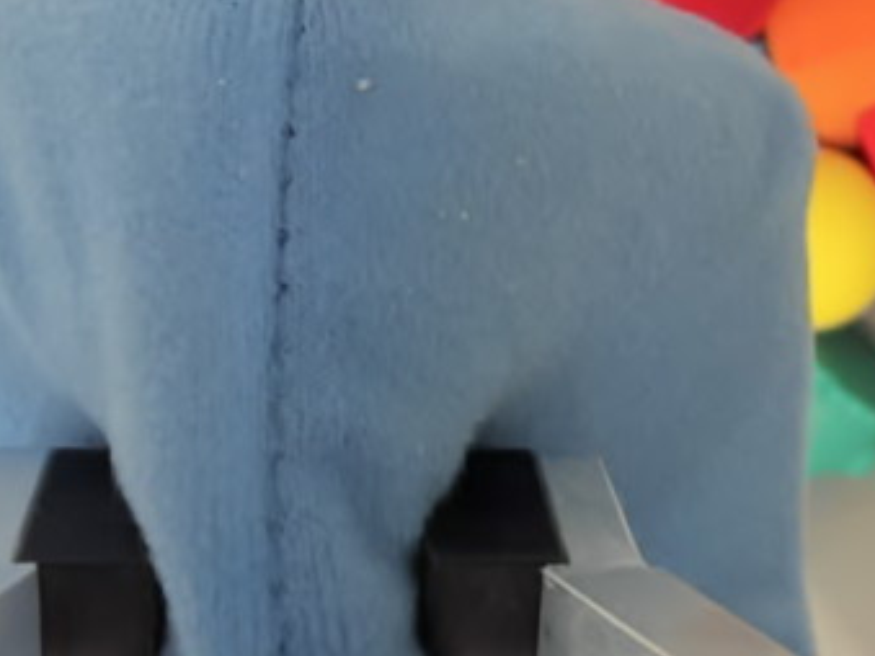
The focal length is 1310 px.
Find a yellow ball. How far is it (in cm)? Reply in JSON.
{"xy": [850, 218], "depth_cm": 41.7}
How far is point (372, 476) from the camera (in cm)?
10.3
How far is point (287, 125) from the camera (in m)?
0.10
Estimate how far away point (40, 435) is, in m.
0.11
